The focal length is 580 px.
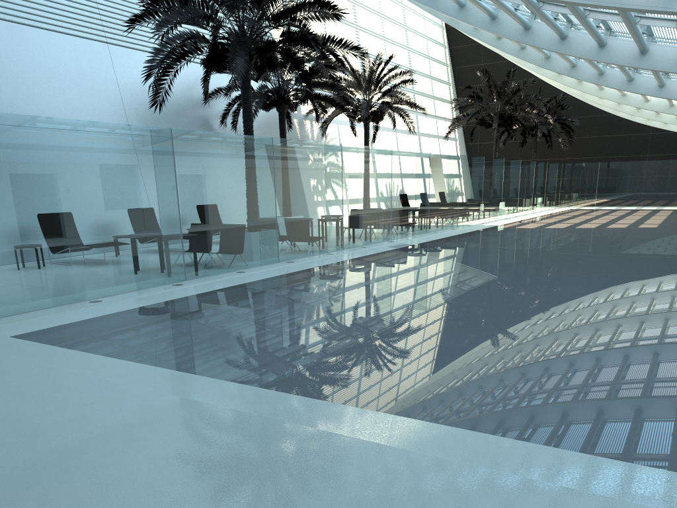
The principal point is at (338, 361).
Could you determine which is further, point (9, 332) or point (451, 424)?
point (9, 332)

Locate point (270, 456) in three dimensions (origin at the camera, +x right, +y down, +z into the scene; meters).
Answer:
(-0.43, 0.61, 3.67)

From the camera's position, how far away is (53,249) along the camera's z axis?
8422 mm

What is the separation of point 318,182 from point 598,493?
1200 cm

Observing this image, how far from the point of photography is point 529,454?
12.1 feet

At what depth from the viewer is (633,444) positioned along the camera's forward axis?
383cm

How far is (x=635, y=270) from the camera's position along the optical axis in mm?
11126

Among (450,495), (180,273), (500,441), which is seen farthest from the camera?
(180,273)

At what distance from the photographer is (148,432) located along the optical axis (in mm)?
4079

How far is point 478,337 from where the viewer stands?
259 inches

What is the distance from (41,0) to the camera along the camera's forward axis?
590 inches

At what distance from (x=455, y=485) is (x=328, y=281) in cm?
770

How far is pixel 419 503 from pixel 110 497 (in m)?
1.71

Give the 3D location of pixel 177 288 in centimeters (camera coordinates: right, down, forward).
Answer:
(-281, -128, 1005)

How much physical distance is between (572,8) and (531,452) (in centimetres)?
1048

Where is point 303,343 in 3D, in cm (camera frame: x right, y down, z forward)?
(-40, -20, 646)

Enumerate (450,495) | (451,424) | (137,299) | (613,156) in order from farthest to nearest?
(613,156)
(137,299)
(451,424)
(450,495)

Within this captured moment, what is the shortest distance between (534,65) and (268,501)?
2785cm

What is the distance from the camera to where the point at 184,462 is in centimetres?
361

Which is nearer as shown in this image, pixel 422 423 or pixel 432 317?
pixel 422 423

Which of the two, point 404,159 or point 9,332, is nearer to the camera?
point 9,332

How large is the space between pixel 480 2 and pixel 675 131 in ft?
86.7

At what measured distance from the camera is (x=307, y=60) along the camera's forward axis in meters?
19.2
